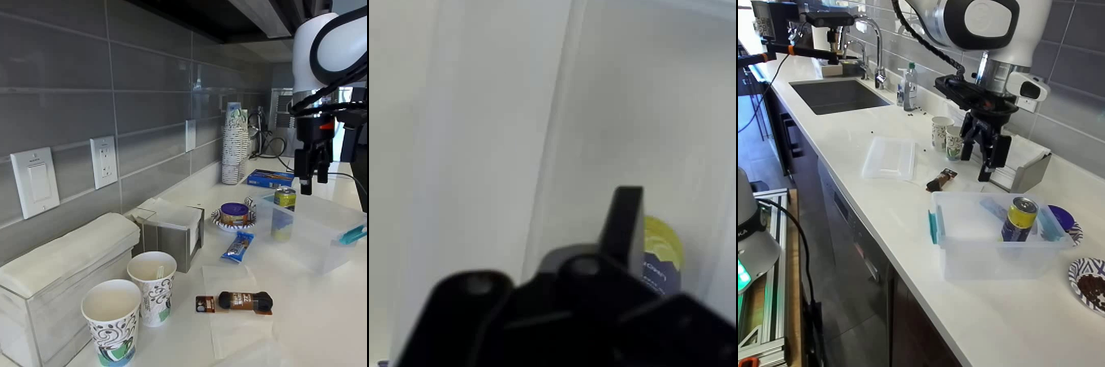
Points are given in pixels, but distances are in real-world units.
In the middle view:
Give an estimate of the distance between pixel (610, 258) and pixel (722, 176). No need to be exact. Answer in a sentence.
distance from pixel (610, 258) to pixel (722, 176) is roughly 10 inches
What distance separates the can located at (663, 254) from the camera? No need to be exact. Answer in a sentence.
The can located at (663, 254) appears at a camera distance of 14 inches.
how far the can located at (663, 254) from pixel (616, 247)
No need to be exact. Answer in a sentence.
The distance from the can located at (663, 254) to pixel (616, 247) is 9 inches.
